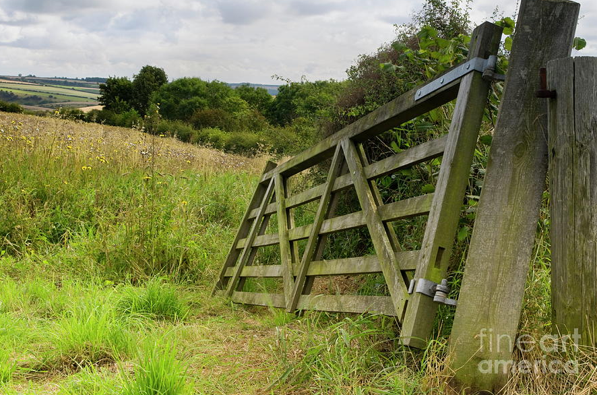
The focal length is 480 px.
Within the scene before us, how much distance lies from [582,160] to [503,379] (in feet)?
3.50

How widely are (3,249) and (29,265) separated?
101 centimetres

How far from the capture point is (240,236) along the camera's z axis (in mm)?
5834

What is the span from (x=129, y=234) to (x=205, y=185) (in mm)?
3482

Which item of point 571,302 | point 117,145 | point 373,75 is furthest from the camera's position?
point 117,145

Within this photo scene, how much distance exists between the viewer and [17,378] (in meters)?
2.93

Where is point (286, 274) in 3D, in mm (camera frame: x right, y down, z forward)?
(-102, 669, 4201)

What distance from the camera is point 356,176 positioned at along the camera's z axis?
11.1 feet

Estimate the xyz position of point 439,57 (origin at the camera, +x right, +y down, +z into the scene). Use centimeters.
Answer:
(93, -92, 318)

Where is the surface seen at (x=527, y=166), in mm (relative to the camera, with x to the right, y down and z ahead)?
(1094, -146, 2307)

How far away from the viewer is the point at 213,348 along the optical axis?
349 cm

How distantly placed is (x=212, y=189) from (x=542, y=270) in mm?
6695

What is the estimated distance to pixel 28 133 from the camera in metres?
9.02

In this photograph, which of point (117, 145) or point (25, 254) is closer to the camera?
point (25, 254)

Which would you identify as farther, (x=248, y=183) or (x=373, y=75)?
(x=248, y=183)

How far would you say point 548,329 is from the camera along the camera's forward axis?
2443 mm

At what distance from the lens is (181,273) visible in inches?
233

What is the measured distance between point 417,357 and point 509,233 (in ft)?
2.62

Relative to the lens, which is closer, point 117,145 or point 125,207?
point 125,207

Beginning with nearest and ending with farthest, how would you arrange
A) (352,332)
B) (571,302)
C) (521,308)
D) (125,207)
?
1. (571,302)
2. (521,308)
3. (352,332)
4. (125,207)

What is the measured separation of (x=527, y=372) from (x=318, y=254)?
1.91 metres

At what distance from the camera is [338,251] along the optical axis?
18.2ft

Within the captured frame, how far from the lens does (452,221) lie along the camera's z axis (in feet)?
8.01
